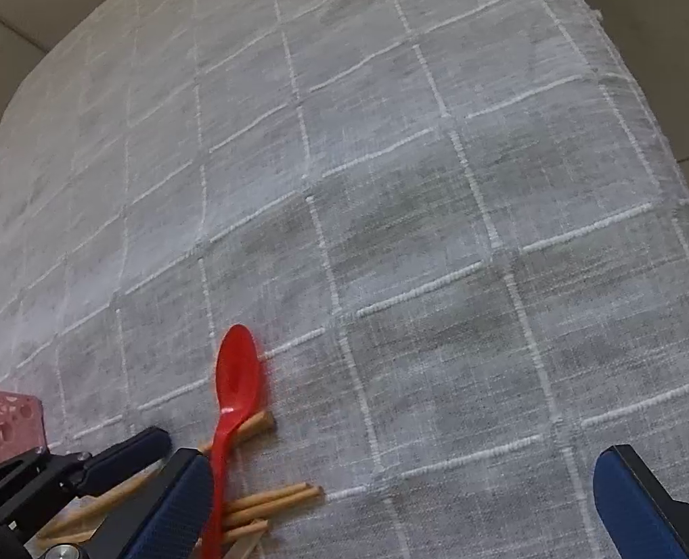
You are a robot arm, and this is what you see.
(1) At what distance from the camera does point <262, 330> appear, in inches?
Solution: 8.9 inches, roughly.
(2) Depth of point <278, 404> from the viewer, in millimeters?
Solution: About 212 millimeters from the camera.
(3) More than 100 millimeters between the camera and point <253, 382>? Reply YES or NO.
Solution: YES.
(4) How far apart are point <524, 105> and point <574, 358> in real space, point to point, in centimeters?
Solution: About 11.6 centimeters, straight-line.
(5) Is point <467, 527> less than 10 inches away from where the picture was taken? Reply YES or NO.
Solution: YES.
